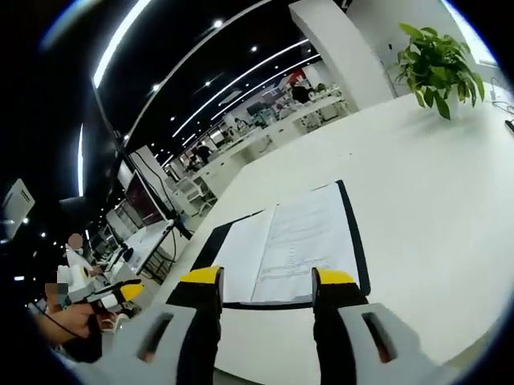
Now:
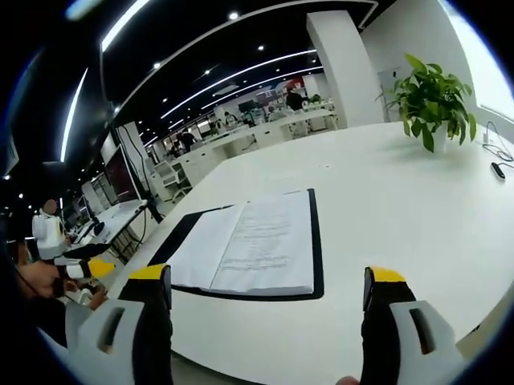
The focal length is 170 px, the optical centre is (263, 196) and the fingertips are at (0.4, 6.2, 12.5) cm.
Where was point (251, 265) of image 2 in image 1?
[292, 271]
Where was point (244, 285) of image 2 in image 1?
[287, 294]
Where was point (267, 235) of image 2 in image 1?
[304, 237]
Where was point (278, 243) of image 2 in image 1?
[316, 243]
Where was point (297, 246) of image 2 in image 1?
[337, 243]
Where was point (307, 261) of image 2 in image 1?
[350, 258]
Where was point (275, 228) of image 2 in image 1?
[311, 228]
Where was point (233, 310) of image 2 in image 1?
[277, 321]
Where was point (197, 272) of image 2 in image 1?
[236, 286]
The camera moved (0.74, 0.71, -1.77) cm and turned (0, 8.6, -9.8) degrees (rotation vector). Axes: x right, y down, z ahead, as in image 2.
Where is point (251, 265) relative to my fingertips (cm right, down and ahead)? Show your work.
Match in image 1: (292, 271)
Lens distortion: small
Without the rotation = (292, 271) rotated by (0, -8.6, 9.8) degrees = (253, 272)
Parallax in y = 272 - 265 = 7 px, too small to triangulate
Depth ≈ 29.2 cm
Right of the camera ≈ -2.2 cm
Down from the camera ≈ 12.7 cm
From the fingertips = (right, down, depth) - fingertips = (-2.2, 12.7, 29.2) - (0.4, 6.2, 12.5) = (-2.6, 6.5, 16.7) cm
Is that point where the fingertips would close? no
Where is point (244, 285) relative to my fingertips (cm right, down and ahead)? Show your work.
Match in image 1: (287, 294)
Lens distortion: too large to triangulate
Depth ≈ 25.3 cm
Right of the camera ≈ -3.2 cm
Down from the camera ≈ 15.0 cm
From the fingertips = (right, down, depth) - fingertips = (-3.2, 15.0, 25.3) - (0.4, 6.2, 12.5) = (-3.6, 8.8, 12.8) cm
Is that point where the fingertips would close? no
